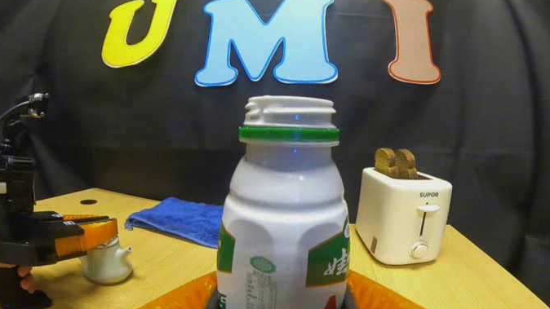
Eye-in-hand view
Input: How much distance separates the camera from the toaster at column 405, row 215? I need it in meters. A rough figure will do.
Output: Close to 0.36 m.
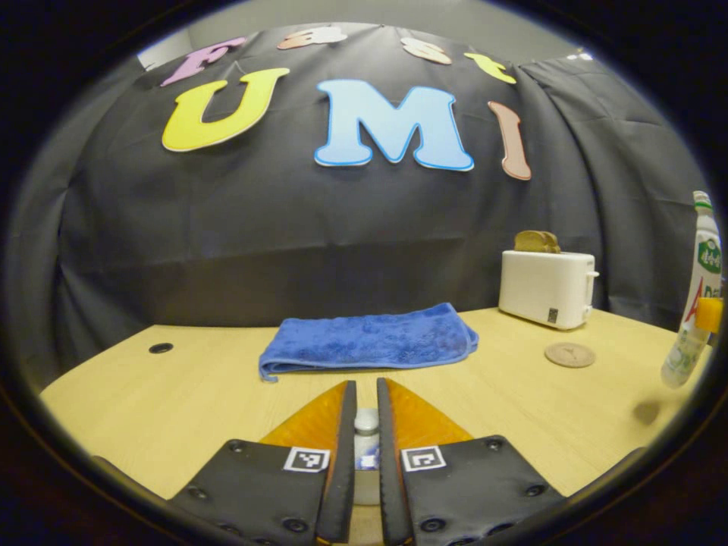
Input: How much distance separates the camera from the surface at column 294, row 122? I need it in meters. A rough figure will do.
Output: Close to 0.44 m.
